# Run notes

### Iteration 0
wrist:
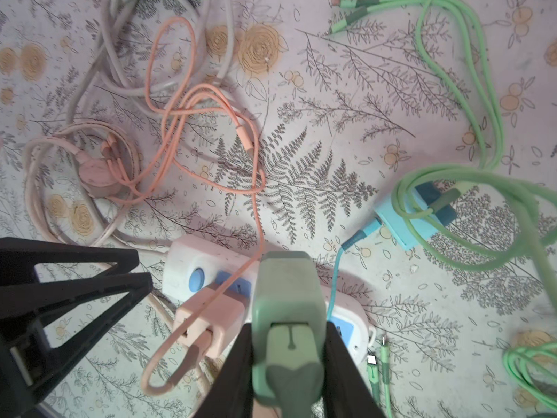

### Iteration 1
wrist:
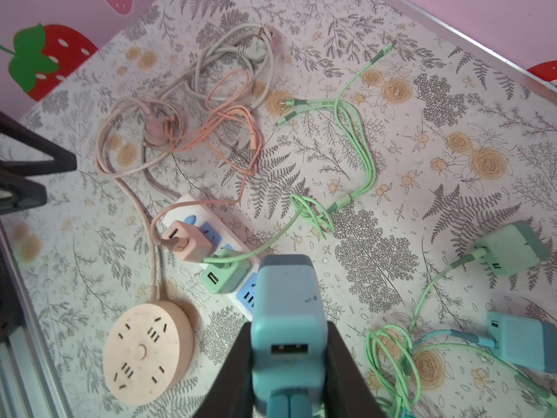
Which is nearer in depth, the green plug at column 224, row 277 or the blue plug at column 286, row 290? blue plug
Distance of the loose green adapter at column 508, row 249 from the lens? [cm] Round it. 23
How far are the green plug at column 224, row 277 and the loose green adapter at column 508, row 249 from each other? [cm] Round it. 29
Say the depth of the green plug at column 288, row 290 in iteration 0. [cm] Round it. 8
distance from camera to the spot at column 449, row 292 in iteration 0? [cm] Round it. 19
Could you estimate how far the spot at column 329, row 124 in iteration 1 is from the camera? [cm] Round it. 34
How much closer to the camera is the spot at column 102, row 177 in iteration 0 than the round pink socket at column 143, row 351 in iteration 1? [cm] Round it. 5
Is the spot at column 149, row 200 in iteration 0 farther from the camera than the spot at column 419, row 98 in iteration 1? No
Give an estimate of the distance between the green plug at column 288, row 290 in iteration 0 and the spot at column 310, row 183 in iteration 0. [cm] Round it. 14
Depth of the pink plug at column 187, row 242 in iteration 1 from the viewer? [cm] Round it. 25
